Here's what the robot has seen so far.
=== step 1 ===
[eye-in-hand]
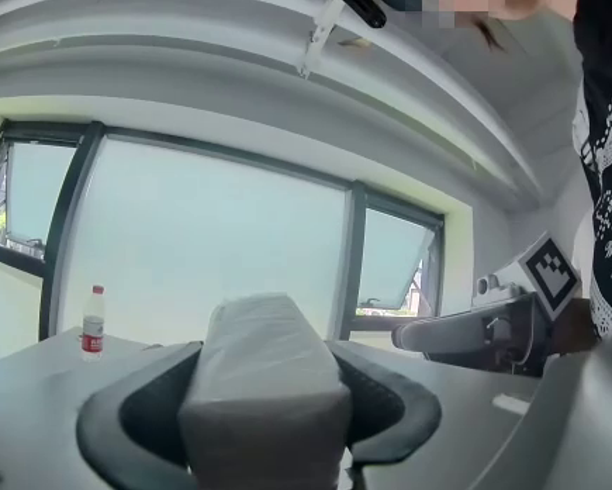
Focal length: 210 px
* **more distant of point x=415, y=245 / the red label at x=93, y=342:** Point x=415, y=245
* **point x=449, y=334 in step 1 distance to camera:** 16.8 cm
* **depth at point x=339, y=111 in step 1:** 106.0 cm
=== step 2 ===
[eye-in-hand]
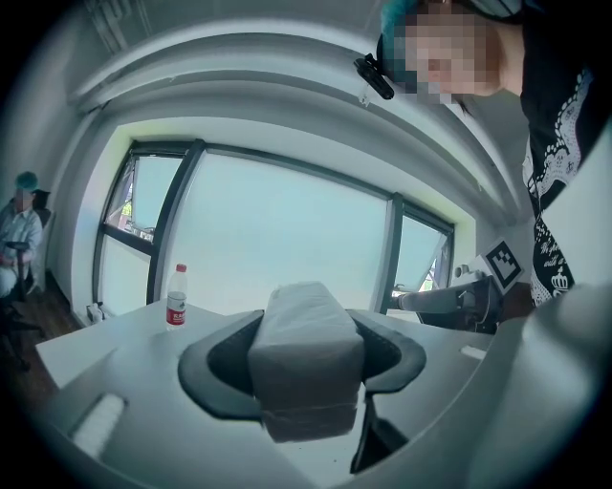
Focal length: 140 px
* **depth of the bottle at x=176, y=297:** 32.8 cm
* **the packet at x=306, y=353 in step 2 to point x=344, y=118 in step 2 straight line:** 112.3 cm
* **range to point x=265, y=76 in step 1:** 85.5 cm
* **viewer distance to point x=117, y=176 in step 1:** 87.8 cm
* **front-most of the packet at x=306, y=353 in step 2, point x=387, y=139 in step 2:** The packet at x=306, y=353 in step 2
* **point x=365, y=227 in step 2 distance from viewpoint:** 111.1 cm
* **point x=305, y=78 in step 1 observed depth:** 83.2 cm
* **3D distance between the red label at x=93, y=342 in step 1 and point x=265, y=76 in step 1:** 126.0 cm
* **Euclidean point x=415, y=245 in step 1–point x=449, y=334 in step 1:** 188.1 cm
